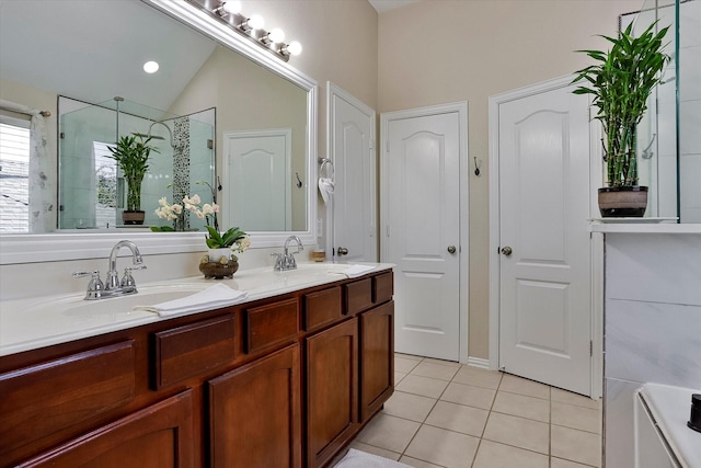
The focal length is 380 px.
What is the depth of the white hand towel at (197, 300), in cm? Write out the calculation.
Edges: (136, 308), (246, 293)
Real size ≈ 31.1 cm
Apparent size = √((246 - 136)² + (308 - 293)²) = 111 px
Depth = focal length · real size / apparent size = 380 · 31.1 / 111 = 106.5 cm
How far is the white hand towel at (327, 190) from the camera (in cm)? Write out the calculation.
Edges: (326, 177), (326, 203)
Real size ≈ 17.8 cm
Apparent size = 203 - 177 = 26 px
Depth = focal length · real size / apparent size = 380 · 17.8 / 26 = 260.2 cm
